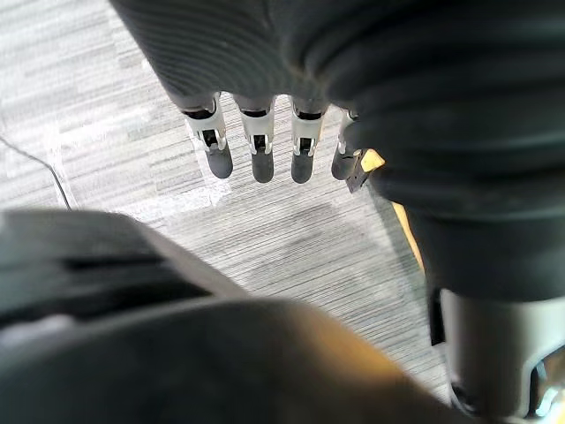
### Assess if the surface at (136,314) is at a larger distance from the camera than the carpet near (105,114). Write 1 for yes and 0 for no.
0

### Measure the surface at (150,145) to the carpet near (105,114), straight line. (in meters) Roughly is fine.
0.17 meters

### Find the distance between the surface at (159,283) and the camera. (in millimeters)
68 millimeters

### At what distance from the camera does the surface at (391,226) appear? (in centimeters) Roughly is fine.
66 centimeters

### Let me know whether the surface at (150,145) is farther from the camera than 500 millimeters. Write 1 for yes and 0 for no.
1

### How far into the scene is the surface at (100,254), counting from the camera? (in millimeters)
70 millimeters

